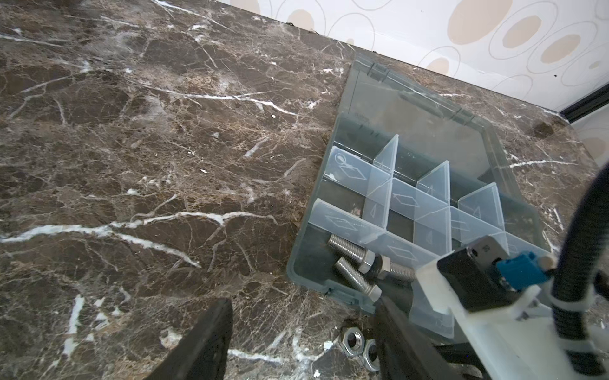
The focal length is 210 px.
In the photo, the silver nut @ (352, 342) is found to the right of the gripper.
In the gripper's frame, the silver nut @ (352, 342) sits relative to its pointing line, up or down, at 0.132 m down.
Moving straight along its axis, the tool tip reaches the level of the silver nut @ (352, 342) after 0.063 m.
